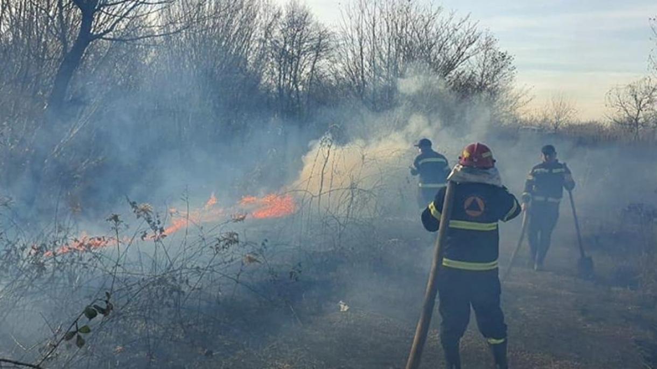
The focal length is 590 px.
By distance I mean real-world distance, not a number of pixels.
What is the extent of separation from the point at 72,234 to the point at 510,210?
4.87 metres

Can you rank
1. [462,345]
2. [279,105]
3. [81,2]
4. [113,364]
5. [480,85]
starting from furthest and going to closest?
1. [279,105]
2. [480,85]
3. [81,2]
4. [462,345]
5. [113,364]

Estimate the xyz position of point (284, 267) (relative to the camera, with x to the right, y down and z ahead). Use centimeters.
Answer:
(-56, 106, 744)

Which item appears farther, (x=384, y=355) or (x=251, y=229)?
(x=251, y=229)

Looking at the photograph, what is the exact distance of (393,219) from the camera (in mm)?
11570

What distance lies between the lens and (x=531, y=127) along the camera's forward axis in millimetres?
23531

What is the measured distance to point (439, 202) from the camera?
4.75 m

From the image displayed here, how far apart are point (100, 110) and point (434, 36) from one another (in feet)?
42.2

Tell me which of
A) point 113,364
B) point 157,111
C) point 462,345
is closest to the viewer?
point 113,364

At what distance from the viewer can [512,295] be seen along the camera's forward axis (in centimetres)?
756

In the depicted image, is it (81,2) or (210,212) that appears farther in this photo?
(210,212)

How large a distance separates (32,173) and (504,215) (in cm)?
580

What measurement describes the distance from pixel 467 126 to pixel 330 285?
1511 cm

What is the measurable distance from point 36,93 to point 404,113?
513 inches

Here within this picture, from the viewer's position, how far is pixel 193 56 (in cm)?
1952

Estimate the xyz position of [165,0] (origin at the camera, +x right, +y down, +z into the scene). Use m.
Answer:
(-2.17, -2.45, 7.79)

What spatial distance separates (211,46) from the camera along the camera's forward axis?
1998cm

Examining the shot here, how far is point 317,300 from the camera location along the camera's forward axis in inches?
262

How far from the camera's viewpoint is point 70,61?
7406mm

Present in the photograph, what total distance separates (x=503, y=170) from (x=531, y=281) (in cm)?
1120

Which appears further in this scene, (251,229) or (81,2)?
(251,229)

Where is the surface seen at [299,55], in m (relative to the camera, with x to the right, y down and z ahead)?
(-1.81, -8.12, 36.69)

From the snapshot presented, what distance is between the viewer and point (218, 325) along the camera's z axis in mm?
5539
